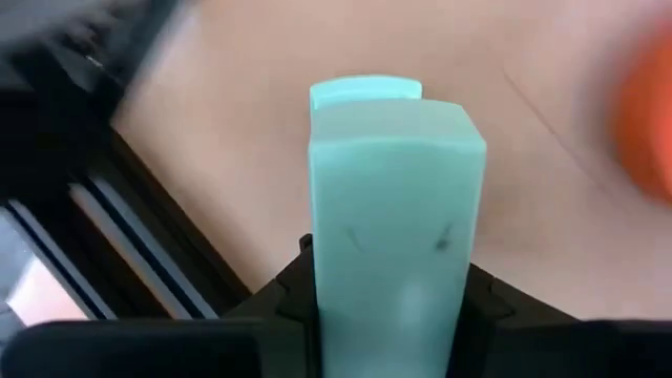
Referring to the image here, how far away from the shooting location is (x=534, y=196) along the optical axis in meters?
0.091

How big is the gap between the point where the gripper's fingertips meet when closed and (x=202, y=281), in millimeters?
65

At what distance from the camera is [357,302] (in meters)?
0.063

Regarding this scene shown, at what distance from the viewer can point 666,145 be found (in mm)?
80

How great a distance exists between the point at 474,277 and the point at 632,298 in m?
0.057

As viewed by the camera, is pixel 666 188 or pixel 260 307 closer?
pixel 260 307

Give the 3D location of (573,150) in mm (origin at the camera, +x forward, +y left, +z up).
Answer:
(85, -60, 10)

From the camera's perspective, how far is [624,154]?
0.272 feet

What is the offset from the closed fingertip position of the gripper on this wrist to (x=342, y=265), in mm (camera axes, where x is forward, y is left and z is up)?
(-49, 9, 5)

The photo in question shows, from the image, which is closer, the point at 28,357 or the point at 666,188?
the point at 28,357

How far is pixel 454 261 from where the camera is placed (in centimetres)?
6.0

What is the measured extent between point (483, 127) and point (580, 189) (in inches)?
1.17

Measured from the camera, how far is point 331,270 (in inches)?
2.40

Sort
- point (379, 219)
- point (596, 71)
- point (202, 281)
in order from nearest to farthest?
point (379, 219) < point (596, 71) < point (202, 281)

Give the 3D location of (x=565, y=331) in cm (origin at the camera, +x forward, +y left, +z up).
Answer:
(4.1, -2.8, -1.7)

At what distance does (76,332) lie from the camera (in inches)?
1.33

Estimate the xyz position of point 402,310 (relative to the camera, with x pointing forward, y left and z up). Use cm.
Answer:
(6.3, -1.2, -2.3)

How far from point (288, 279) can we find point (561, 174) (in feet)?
0.244

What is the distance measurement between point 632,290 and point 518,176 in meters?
0.045

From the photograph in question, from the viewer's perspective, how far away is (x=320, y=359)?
0.070 metres

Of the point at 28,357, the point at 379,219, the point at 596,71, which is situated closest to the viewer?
the point at 28,357

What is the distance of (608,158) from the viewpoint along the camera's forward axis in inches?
3.30

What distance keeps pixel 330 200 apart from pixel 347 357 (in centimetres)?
3.4

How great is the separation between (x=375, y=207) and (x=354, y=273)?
0.013 metres

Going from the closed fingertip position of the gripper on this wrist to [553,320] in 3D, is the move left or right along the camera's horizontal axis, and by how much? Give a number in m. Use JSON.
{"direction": "right", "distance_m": 0.025}

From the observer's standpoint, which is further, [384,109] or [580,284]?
[580,284]
